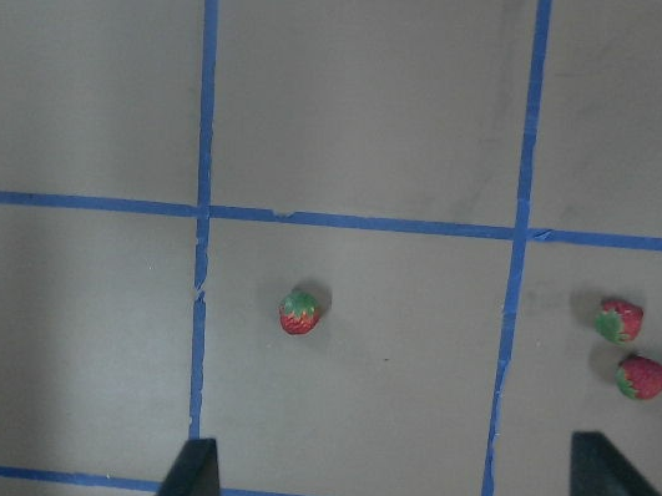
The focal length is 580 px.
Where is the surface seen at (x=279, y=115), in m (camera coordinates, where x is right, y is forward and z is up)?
(-0.038, 0.431, 0.099)

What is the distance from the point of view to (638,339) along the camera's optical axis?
1.446 feet

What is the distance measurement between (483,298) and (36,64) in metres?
0.382

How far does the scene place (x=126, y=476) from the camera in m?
0.491

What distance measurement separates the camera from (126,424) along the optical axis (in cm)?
48.3

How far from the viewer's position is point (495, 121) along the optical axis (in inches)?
16.56

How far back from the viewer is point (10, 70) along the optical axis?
1.448ft

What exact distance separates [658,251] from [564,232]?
7.3 centimetres

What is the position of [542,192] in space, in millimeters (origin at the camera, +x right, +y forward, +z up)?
(158, 427, 41)

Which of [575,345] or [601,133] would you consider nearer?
[601,133]

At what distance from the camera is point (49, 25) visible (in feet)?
1.422

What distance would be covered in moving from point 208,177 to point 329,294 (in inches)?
5.09

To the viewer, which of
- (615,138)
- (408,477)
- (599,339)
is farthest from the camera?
(408,477)

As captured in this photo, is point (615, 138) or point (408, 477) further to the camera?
point (408, 477)

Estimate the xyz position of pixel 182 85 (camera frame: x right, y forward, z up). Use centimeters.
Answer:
(-11.0, 43.3, 12.1)

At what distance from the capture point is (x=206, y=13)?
423 millimetres

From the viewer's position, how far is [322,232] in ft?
1.458

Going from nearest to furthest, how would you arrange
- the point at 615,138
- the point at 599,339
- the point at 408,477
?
the point at 615,138, the point at 599,339, the point at 408,477

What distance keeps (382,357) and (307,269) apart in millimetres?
91

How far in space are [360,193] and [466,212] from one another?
0.081m

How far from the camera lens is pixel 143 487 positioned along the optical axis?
0.492m

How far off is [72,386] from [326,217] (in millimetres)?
252

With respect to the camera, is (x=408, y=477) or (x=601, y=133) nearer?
(x=601, y=133)
